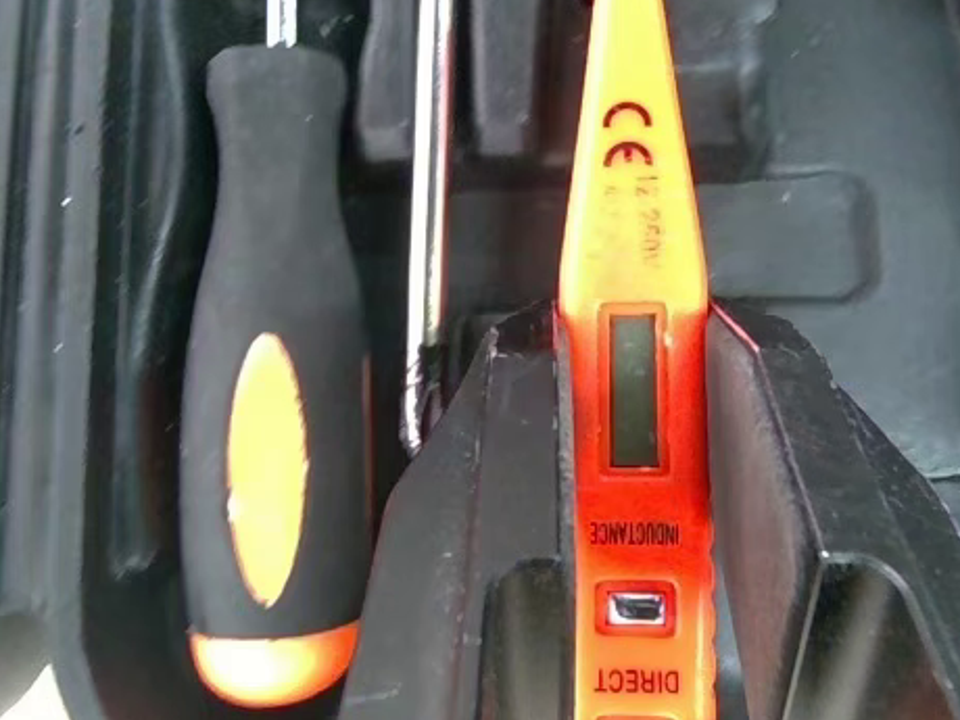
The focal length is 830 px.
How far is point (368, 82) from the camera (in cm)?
10.8
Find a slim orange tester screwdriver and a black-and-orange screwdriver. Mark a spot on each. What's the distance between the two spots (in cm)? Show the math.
Slim orange tester screwdriver: pixel (612, 178), depth ≈ 9.4 cm
Black-and-orange screwdriver: pixel (274, 468), depth ≈ 9.7 cm
Offset across the image ≈ 5.2 cm
Depth offset = 9.7 - 9.4 = 0.3 cm
Distance = sqrt(offset across the image^2 + depth offset^2) = sqrt(5.2^2 + 0.3^2) = 5.2 cm
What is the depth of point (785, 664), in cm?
6.4
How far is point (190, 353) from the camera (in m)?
0.100
